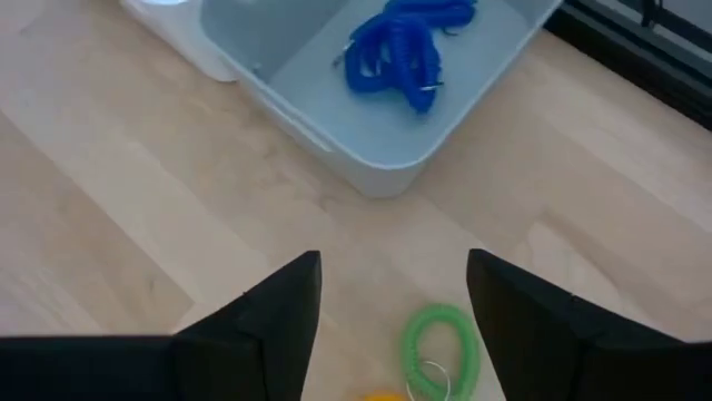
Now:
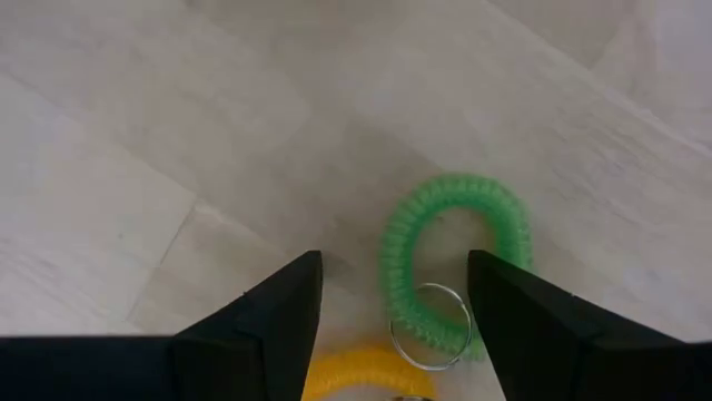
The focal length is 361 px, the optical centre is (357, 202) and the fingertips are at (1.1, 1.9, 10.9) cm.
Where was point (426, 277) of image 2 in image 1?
[426, 358]
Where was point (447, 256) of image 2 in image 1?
[437, 347]
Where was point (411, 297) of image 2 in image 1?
[417, 367]
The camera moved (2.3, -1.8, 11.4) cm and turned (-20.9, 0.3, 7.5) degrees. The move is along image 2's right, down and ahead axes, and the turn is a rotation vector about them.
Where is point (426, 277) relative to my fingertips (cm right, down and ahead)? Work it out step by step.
Same point in image 1: (426, 358)
Lens distortion: small
With the camera's turn undone = (426, 358) rotated by (20.9, -0.3, -7.5) degrees = (429, 209)
Parallax in y = 209 - 277 = -68 px
Pixels from centre = 209 - 202 = 7 px
Depth = (focal length * move down - pixels from centre * move ahead) / parallax = (361 * (-1.8) - 7 * 11.4) / (-68) = (-649.8 - 79.8) / (-68) = -729.6 / (-68) = 10.7 cm
Right of the camera = (x - centre x) * depth / focal length = (426 - 357) * 10.7 / 361 = 2.0 cm
Down from the camera = (y - centre y) * depth / focal length = (277 - 202) * 10.7 / 361 = 2.2 cm
Offset = (right, down, depth) - fingertips = (2.0, 2.2, 10.7) - (1.1, 1.9, 10.9) = (0.9, 0.3, -0.2) cm
If I closed now, would that point be between the fingertips? yes
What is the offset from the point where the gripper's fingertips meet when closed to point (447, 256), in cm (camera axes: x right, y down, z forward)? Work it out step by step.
Same point in image 1: (437, 347)
Lens distortion: small
With the camera's turn undone = (437, 347) rotated by (20.9, -0.3, -7.5) degrees = (438, 198)
Parallax in y = 198 - 256 = -58 px
Pixels from centre = 198 - 202 = -4 px
Depth = (focal length * move down - pixels from centre * move ahead) / parallax = (361 * (-1.8) - (-4) * 11.4) / (-58) = (-649.8 - (-45.6)) / (-58) = -604.2 / (-58) = 10.4 cm
Right of the camera = (x - centre x) * depth / focal length = (447 - 357) * 10.4 / 361 = 2.6 cm
Down from the camera = (y - centre y) * depth / focal length = (256 - 202) * 10.4 / 361 = 1.6 cm
Offset = (right, down, depth) - fingertips = (2.6, 1.6, 10.4) - (1.1, 1.9, 10.9) = (1.5, -0.3, -0.5) cm
If I closed now, would that point be between the fingertips? yes
